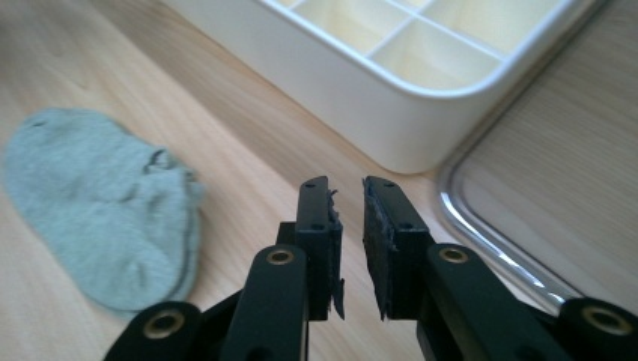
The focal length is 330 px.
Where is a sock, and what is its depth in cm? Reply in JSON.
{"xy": [98, 209], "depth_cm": 18.5}
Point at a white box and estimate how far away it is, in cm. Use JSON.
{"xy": [339, 97], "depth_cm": 16.0}
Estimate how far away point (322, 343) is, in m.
0.152
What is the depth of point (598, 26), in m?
0.225
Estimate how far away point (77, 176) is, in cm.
18.6
